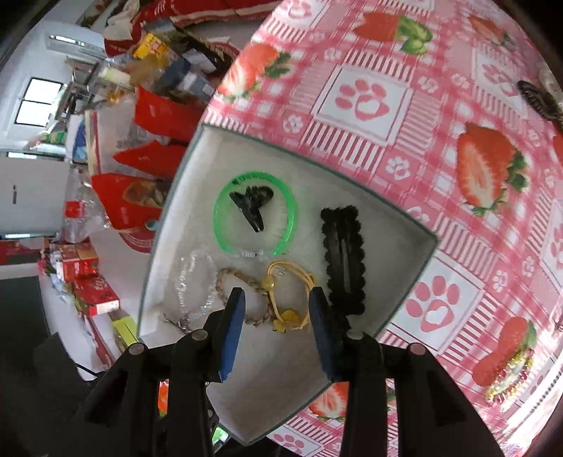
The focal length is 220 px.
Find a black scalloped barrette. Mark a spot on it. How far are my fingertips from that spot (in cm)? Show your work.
Where the fingertips would meet: pixel (277, 299), depth: about 12.9 cm
Black scalloped barrette: pixel (343, 242), depth: about 14.8 cm
Ahead = object depth - fingertip depth = 14.8 - 12.9 = 1.9 cm
Right of the fingertips: about 4.6 cm
Down from the fingertips: about -3.5 cm
Total distance = sqrt(ahead^2 + right^2 + down^2) = sqrt(1.9^2 + 4.6^2 + (-3.5)^2) = 6.1 cm
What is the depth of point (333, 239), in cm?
15.0
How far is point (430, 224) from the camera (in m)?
0.130
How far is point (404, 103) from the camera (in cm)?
13.0
